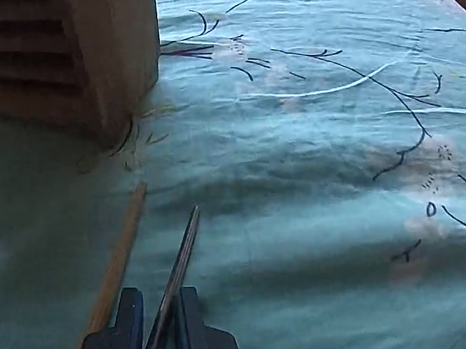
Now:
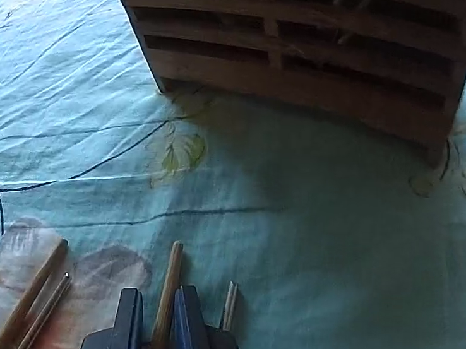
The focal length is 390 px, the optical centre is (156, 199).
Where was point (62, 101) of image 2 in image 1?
out of view
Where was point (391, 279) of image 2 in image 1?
[34, 242]
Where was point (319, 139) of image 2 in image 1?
[15, 138]
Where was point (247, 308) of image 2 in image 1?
out of view
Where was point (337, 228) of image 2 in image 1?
[4, 205]
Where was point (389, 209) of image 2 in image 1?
[49, 187]
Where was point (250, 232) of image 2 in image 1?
out of view
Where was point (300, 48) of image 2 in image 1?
out of view
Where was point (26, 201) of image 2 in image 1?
out of view
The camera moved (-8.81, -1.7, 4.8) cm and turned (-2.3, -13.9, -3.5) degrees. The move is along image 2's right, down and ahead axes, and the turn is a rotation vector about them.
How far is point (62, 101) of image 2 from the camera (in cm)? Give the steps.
Same point in image 1: out of view, so can't triangulate
Estimated depth ≈ 21.2 cm
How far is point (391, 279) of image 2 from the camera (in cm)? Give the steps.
Same point in image 1: (34, 242)
Lens distortion: too large to triangulate
Estimated depth ≈ 10.8 cm
